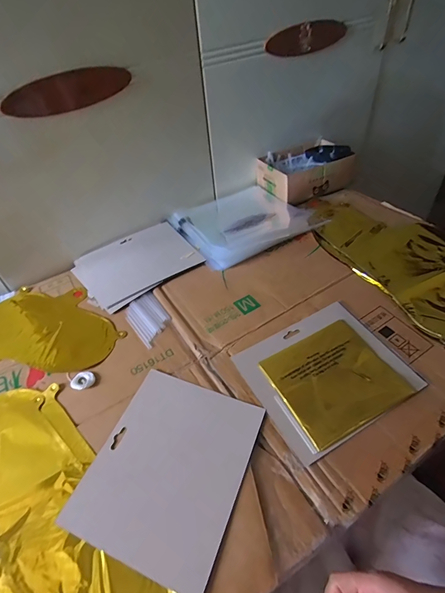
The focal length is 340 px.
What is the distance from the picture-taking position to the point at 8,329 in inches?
21.53

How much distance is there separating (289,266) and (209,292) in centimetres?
15.6

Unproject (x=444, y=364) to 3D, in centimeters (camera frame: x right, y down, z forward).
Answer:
(30.1, 9.3, 45.6)

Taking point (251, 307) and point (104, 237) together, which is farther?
point (104, 237)

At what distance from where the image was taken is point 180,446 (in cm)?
39.2

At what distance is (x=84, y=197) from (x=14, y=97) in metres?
0.269

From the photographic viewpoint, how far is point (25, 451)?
400mm

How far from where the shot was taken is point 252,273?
23.74 inches

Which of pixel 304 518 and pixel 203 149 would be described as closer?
pixel 304 518

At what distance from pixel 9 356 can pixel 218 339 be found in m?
0.321

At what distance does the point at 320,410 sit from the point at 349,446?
0.049 metres

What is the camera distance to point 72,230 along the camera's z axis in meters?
0.744

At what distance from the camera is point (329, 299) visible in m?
0.550

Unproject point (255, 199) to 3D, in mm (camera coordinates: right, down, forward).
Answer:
(81, -239, 832)

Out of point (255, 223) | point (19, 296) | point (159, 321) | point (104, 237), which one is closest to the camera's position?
point (159, 321)

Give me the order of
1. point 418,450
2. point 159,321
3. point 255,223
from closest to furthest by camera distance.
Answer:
1. point 418,450
2. point 159,321
3. point 255,223

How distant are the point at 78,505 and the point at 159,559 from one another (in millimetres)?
101

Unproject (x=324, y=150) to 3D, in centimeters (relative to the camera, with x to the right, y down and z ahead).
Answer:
(24.9, -35.8, 82.2)

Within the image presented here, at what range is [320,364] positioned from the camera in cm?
45.4

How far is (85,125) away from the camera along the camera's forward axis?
66.6cm

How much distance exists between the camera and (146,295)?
0.578 meters

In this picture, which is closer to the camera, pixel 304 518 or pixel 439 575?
pixel 304 518

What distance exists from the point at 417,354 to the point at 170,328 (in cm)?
36.0
